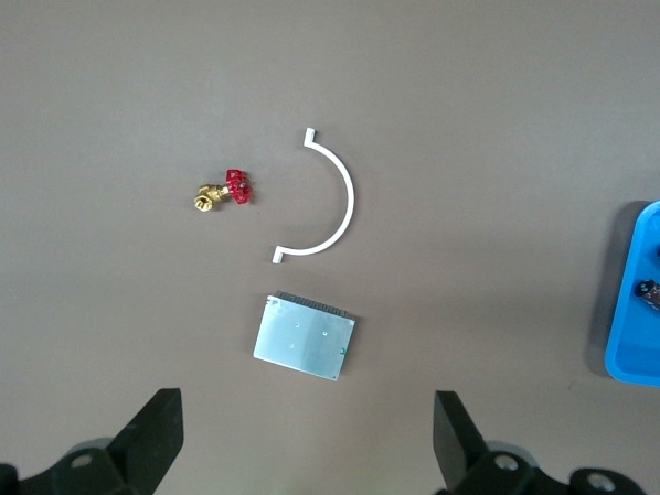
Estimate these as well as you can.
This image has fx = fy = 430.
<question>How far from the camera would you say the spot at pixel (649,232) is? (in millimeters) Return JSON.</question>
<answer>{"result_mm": 596}</answer>
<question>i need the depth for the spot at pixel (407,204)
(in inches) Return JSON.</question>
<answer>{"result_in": 24.3}</answer>
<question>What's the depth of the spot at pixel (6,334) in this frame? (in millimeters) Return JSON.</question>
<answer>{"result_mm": 694}</answer>
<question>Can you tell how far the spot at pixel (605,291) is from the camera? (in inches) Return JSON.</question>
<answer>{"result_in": 24.2}</answer>
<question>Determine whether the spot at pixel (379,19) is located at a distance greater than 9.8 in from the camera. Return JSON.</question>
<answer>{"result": true}</answer>
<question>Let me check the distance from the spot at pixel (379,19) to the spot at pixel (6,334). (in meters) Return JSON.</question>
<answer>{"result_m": 0.756}</answer>
